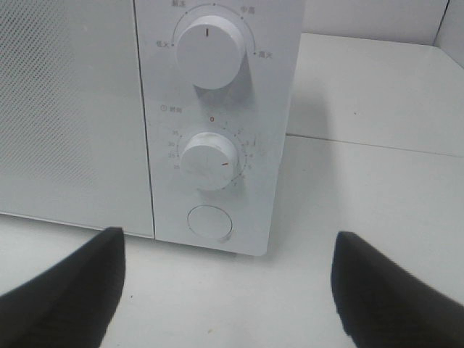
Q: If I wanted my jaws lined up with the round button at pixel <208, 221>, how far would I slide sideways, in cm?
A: left by 1.6 centimeters
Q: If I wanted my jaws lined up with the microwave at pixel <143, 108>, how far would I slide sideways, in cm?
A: left by 5.6 centimeters
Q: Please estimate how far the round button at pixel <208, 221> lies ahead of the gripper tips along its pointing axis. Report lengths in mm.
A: approx. 143 millimeters
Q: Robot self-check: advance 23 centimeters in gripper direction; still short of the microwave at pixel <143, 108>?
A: no
